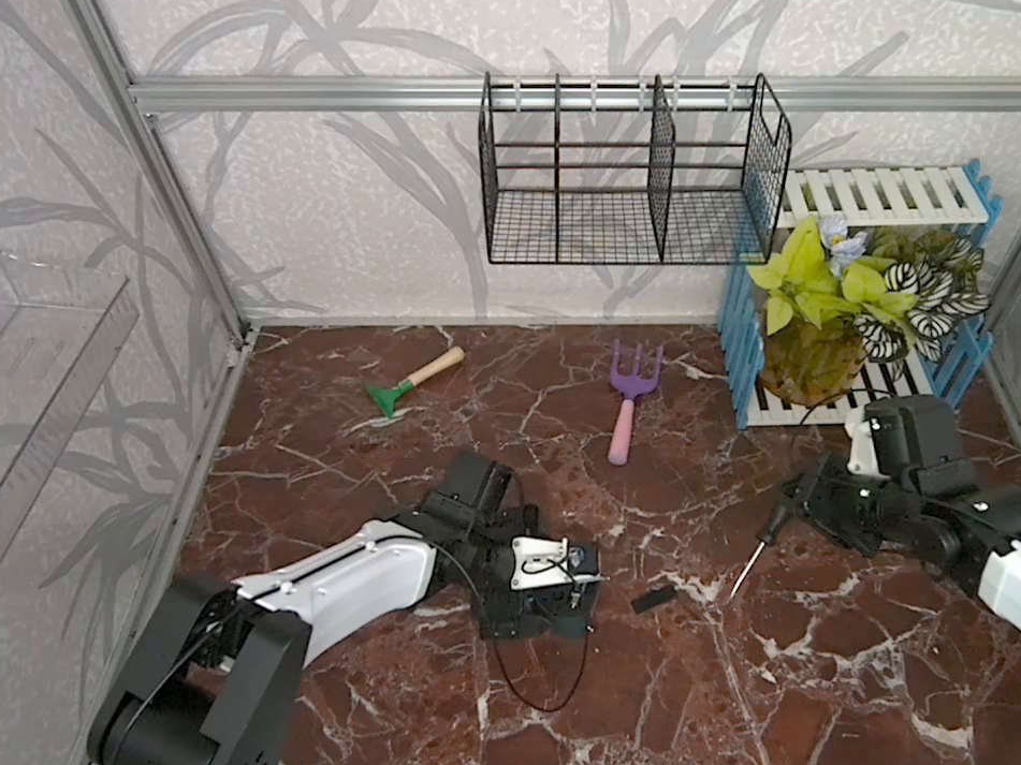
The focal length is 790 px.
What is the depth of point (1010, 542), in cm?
55.3
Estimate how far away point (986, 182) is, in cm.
98.8
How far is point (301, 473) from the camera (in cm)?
106.2
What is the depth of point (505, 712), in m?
0.860
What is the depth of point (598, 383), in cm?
116.0
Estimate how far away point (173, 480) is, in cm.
110.6
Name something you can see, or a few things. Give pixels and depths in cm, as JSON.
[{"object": "green rake wooden handle", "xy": [384, 398], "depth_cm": 113.3}, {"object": "glass vase with plants", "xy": [841, 303], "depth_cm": 92.2}, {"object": "purple pink garden fork", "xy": [632, 384], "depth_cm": 115.5}]
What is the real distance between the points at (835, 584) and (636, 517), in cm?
25.5
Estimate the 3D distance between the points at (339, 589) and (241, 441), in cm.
63.2
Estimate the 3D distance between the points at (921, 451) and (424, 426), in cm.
69.1
